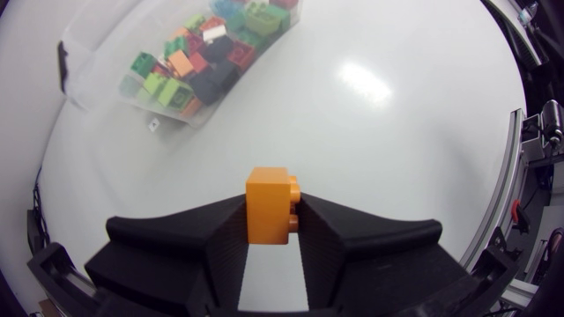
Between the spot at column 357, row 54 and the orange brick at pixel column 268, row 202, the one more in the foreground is the orange brick at pixel column 268, row 202.
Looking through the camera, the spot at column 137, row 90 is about 11.9 centimeters away.
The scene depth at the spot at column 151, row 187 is 23.7 centimeters.
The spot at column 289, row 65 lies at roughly 24.7 centimeters from the camera.
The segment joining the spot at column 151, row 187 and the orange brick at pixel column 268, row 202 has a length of 23.2 centimeters.
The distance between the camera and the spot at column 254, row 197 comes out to 8.2 centimeters.
